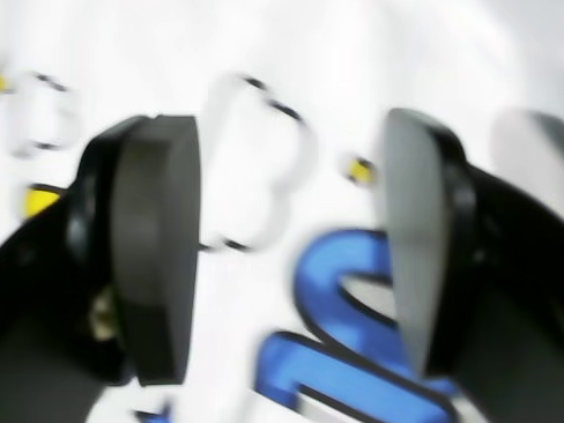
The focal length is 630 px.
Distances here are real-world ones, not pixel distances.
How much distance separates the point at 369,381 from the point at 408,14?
0.130m

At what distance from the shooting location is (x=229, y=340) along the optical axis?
231 millimetres

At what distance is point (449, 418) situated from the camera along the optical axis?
21.0 centimetres

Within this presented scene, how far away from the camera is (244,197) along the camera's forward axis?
0.772 feet

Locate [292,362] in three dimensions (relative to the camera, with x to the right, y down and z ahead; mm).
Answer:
(4, 52, 224)

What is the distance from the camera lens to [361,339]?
219 millimetres

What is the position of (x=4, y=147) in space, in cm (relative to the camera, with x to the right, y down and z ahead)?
(-11.5, -2.7, 26.1)

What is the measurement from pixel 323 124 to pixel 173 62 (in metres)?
0.065

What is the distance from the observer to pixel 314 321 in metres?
0.224

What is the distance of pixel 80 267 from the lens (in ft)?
0.263

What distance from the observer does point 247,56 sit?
0.237 m

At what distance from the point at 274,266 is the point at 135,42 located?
0.106m

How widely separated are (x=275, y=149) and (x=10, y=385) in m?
0.174

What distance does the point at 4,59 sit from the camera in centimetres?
26.5

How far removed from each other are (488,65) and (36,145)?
7.00 inches

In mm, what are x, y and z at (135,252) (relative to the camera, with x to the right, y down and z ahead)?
(-19, 5, 82)

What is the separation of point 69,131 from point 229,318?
3.91 inches

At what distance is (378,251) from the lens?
0.221 metres
